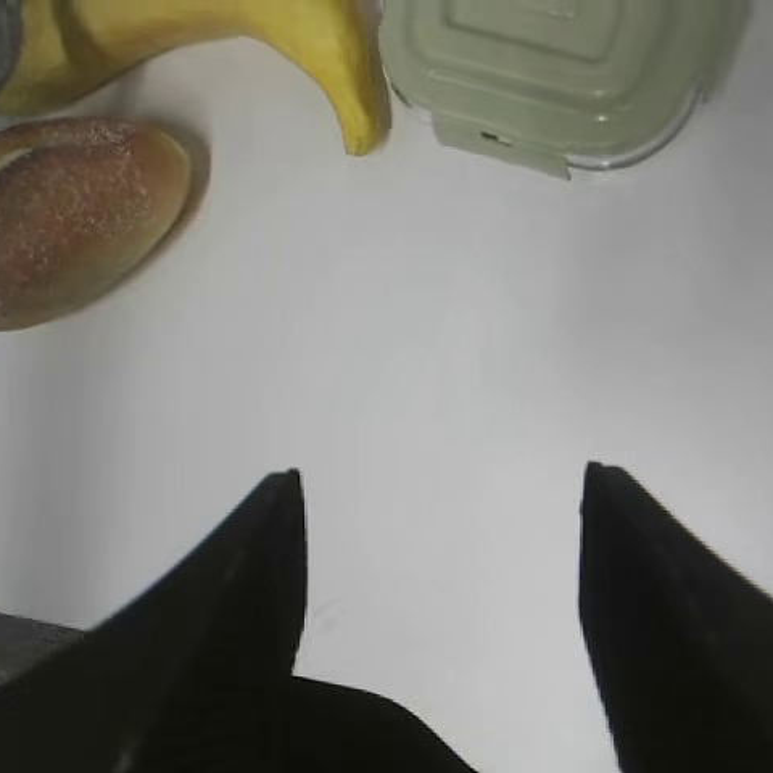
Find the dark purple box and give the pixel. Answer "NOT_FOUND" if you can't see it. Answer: NOT_FOUND
Find the lunch box. Give the pixel, then the depth in centimeters. Answer "NOT_FOUND" if you can't see it. Answer: (566, 71), 23 cm
Do I correct left or right to get aligned with the bread at (58, 216)? Answer "NOT_FOUND" if you can't see it. Answer: left
